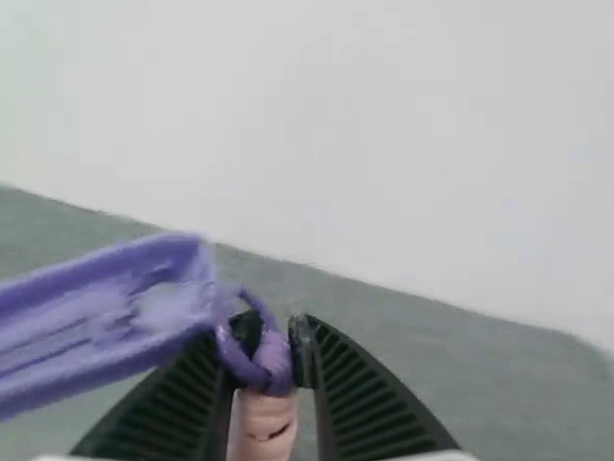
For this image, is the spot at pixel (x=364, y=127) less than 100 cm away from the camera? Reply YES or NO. YES
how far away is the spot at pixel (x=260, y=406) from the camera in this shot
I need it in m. I'd estimate 0.115 m.
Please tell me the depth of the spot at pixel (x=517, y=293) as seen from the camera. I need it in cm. About 58.0 cm.
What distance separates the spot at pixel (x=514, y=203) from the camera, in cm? It's roughly 51.7 cm from the lens.
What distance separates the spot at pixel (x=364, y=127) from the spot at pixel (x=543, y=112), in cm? Straight line: 17.4 cm.
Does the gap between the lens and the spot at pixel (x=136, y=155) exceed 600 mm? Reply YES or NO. NO
